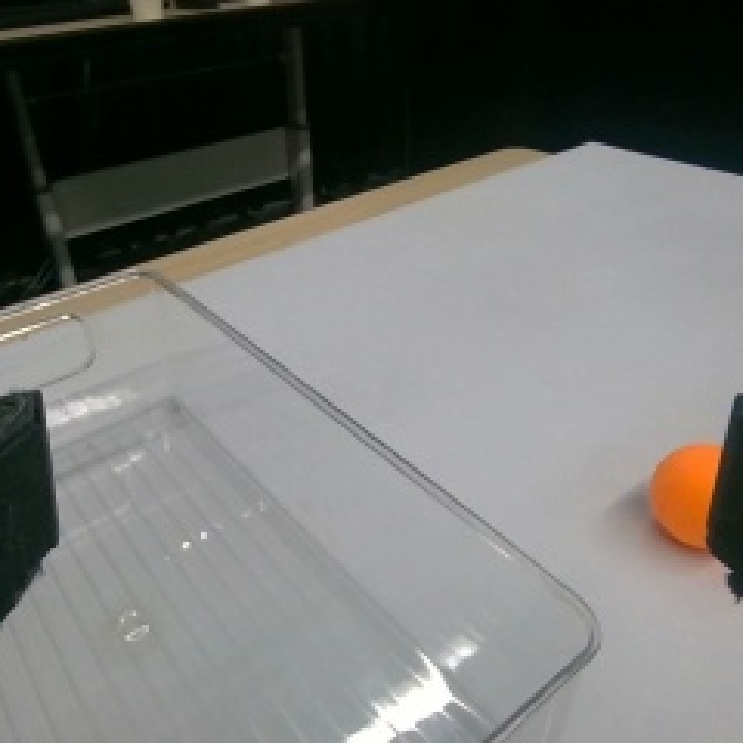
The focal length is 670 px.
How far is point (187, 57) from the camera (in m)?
1.750
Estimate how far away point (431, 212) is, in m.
0.574
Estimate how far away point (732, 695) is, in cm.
21.9
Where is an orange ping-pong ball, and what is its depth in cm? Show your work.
Location: (685, 478)
Edge pixels: (673, 538), (690, 446)
Span in pixels = sqrt((690 - 673)**2 + (538 - 446)**2) = 94 px
Physical span ~ 3.6 cm
Distance = focal length * physical span / span in pixels = 670 * 3.6 / 94 = 25.7 cm
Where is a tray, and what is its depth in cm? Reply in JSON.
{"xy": [280, 595], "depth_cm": 25.9}
